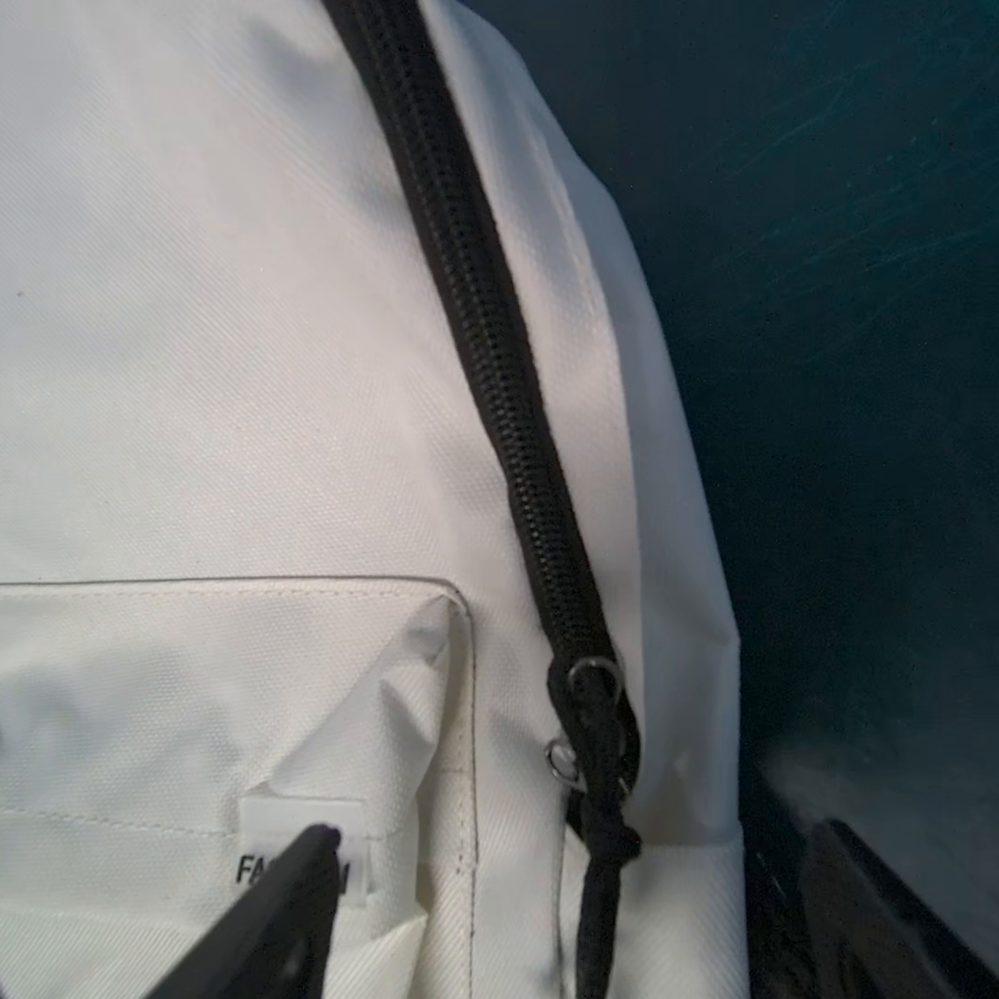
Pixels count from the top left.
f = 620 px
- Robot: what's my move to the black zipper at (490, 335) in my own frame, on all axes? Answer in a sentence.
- Relative to the jaws and in their own frame, the black zipper at (490, 335) is 1.7 cm left, 6.9 cm up and 4.9 cm forward.
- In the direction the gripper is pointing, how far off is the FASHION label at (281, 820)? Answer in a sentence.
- The forward offset of the FASHION label at (281, 820) from the gripper's fingertips along the approach axis is 4.4 cm.
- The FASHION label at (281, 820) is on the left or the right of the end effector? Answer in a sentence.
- To bring the tool in line with the FASHION label at (281, 820), nudge it left.
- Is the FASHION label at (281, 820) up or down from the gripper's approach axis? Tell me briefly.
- Move down.
